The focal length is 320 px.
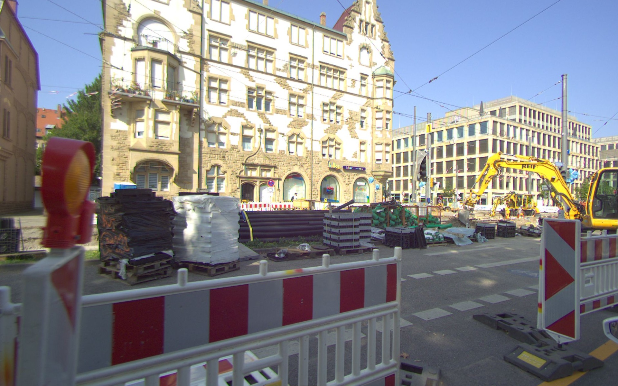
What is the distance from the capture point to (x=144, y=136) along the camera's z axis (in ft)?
76.4

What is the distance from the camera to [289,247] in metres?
7.25

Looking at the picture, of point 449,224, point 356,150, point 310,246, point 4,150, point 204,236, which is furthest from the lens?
point 356,150

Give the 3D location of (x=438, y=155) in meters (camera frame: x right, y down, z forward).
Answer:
(31.32, -9.41, 77.94)

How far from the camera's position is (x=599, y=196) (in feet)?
34.8

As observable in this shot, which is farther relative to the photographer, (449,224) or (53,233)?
(53,233)

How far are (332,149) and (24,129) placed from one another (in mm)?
27982

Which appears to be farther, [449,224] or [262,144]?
[262,144]

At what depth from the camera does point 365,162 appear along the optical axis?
35882 mm

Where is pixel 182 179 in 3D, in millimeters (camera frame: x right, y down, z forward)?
(-10433, -1184, 25548)

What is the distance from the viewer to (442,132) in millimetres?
77341

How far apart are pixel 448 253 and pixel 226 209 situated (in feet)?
18.2

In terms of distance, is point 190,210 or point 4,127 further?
point 4,127

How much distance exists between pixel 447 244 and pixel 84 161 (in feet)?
148

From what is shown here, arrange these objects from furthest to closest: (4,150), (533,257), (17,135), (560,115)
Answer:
(17,135)
(4,150)
(560,115)
(533,257)

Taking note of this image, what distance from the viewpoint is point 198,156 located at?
26.6 metres

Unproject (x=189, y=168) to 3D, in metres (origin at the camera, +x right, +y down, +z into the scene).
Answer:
(-9.98, -2.11, 25.89)

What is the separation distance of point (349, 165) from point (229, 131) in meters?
13.3

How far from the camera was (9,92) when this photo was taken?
22632 millimetres

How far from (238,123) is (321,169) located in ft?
31.2

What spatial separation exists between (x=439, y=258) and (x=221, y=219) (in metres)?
4.96

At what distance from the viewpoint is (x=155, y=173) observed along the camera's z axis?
978 inches

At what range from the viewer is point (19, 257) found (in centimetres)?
585
